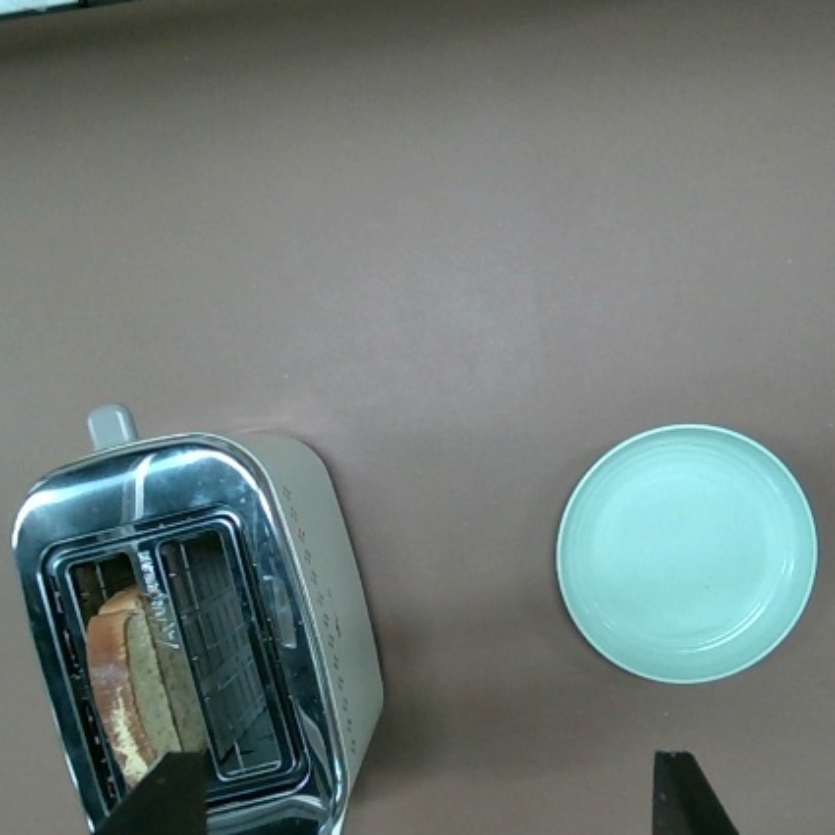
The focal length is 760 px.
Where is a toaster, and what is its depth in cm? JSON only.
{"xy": [222, 529], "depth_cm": 41.8}
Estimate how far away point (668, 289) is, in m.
0.59
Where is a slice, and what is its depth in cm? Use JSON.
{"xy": [140, 676], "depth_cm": 38.9}
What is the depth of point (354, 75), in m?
0.58
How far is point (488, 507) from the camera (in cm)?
59.7
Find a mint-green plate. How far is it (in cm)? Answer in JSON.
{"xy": [684, 541], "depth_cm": 59.2}
